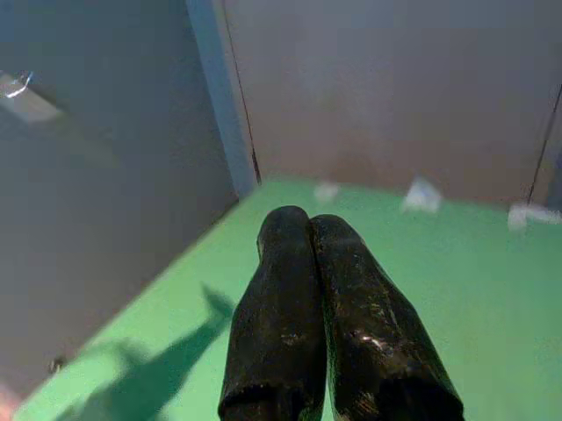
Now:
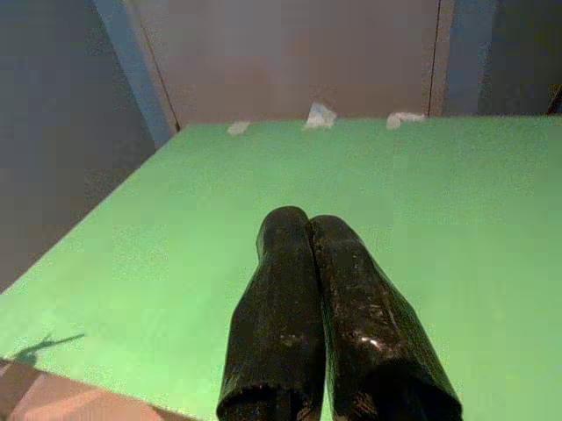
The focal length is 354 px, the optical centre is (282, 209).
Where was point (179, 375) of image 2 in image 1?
out of view
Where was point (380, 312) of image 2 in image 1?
on the gripper
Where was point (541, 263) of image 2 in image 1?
out of view
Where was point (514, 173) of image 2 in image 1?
out of view
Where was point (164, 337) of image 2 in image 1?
out of view
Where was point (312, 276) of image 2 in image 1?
on the gripper
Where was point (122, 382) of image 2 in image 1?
out of view
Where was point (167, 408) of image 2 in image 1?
out of view
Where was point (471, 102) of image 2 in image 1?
out of view
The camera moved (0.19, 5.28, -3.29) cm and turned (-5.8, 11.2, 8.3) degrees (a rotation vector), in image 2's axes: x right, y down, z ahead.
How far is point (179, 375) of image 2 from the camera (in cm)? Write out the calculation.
In image 1: out of view, so can't triangulate
Estimated depth: about 25.8 cm
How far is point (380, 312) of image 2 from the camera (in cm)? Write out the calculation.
In image 1: it moves with the camera, so can't triangulate
Estimated depth: about 5.9 cm
